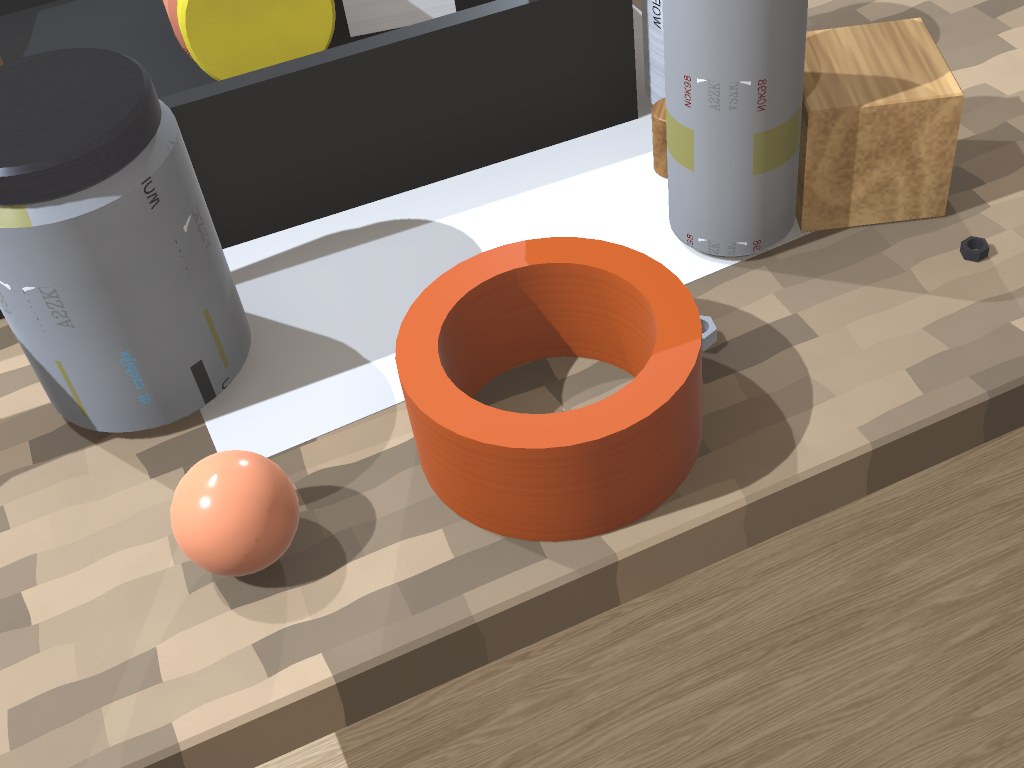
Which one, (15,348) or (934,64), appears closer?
(934,64)

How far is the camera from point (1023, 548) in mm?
1143

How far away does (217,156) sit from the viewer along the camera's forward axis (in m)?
0.53

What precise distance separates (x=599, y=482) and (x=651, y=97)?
0.839 feet

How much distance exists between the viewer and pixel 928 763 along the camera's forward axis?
1.01 m

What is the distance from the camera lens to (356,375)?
0.49 meters

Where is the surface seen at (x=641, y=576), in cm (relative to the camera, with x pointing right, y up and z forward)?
(4.5, -6.7, 43.1)

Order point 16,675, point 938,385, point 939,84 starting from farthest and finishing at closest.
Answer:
point 939,84 → point 938,385 → point 16,675

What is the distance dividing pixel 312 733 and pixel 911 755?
2.444ft

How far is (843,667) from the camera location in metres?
1.08

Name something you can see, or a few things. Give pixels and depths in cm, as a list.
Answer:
- jar (110,246): 42.1 cm

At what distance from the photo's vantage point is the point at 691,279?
1.679ft

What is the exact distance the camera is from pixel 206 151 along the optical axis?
52.9 cm

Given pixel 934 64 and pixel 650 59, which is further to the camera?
pixel 650 59

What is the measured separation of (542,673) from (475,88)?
678 millimetres

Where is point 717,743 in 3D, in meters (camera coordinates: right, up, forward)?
(0.172, -0.302, 1.041)

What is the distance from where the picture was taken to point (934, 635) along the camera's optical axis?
1.09 m

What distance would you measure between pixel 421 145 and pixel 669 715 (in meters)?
0.66
